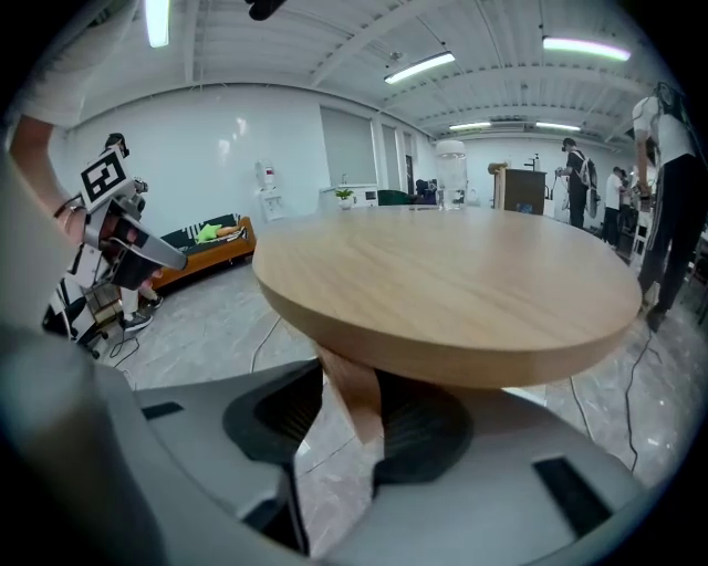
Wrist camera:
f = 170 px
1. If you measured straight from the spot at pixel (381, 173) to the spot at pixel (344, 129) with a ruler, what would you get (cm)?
approximately 128cm
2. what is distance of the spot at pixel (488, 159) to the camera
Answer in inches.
approximately 128in
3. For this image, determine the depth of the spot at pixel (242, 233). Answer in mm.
approximately 1548mm
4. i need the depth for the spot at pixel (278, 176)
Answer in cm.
approximately 213cm
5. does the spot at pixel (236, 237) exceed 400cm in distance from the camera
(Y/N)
N
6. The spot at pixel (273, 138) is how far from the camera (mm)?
approximately 1891mm
